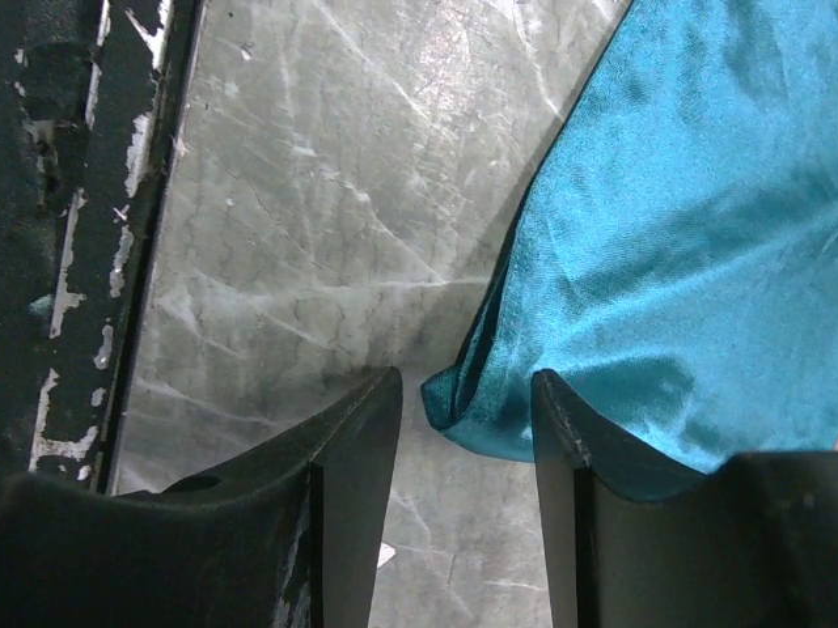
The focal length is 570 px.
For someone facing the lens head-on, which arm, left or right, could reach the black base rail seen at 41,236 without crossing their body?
right
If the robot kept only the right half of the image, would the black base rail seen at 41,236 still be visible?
no
